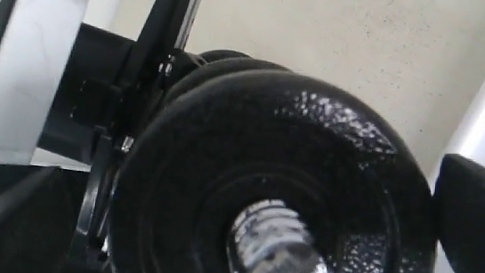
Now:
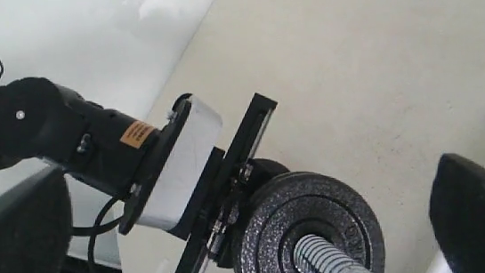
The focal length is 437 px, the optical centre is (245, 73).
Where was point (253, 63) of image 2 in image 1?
out of view
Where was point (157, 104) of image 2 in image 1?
[120, 4]
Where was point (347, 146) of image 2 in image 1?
[328, 22]
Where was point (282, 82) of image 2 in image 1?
out of view
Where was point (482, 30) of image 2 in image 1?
out of view
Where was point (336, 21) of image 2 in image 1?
out of view
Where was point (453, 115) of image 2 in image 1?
out of view
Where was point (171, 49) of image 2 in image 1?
out of view
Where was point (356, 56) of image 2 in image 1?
out of view
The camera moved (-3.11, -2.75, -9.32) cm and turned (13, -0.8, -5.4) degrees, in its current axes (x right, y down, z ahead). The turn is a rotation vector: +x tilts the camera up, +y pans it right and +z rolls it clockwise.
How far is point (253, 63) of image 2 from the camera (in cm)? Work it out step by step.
Match in image 1: out of view, so can't triangulate
Depth ≈ 67.1 cm
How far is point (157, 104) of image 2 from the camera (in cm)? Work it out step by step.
Match in image 1: (120, 4)
Lens distortion: small
Corrected for the turn = (120, 4) rotated by (-13, 0.8, 5.4) degrees = (130, 93)
Shift in x = 130 − 157 = -27 px
Pixels from centre = 130 − 245 = -115 px
Depth = (focal length × move right − pixels from centre × move ahead) / shift = (437 × (-3.11) − (-115) × (-9.32)) / (-27) = (-1359.07 − 1071.8) / (-27) = -2430.87 / (-27) = 90.0 cm
